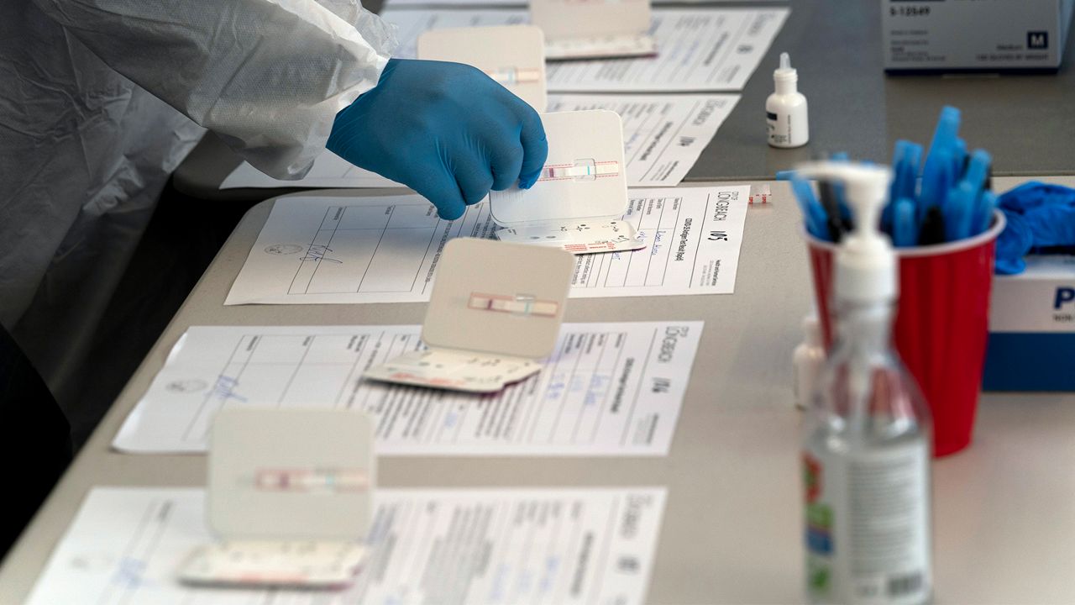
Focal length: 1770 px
The straight-line distance between the blue nitrile glove located at (442, 133) and the test cassette lid located at (291, 473) is 344 mm.
Width-wise, the test cassette lid located at (291, 473) comes in at 72 mm.
A ruler laid along the pump dispenser nozzle would read about 53 mm.
A grasp on the blue nitrile glove located at (442, 133) requires a jaw opening of about 92 mm.
